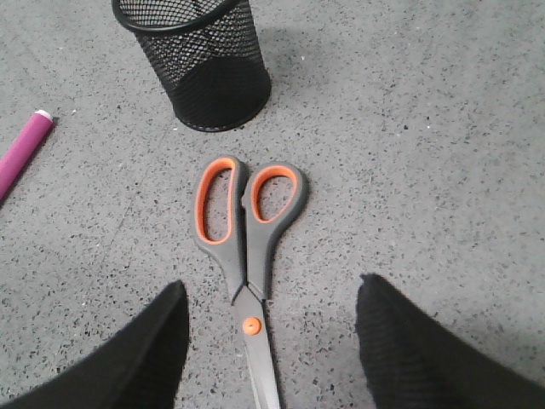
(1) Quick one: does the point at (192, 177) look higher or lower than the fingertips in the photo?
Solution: higher
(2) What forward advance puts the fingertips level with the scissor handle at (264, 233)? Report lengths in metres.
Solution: 0.134 m
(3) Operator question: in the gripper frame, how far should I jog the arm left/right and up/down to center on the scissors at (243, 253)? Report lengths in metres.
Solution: left by 0.019 m and down by 0.052 m
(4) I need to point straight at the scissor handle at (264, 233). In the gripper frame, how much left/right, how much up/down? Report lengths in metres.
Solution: left by 0.006 m and down by 0.041 m
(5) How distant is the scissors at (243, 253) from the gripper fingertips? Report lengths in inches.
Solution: 5.5 in
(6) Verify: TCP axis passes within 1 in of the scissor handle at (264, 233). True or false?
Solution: false
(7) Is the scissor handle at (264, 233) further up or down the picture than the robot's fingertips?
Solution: up
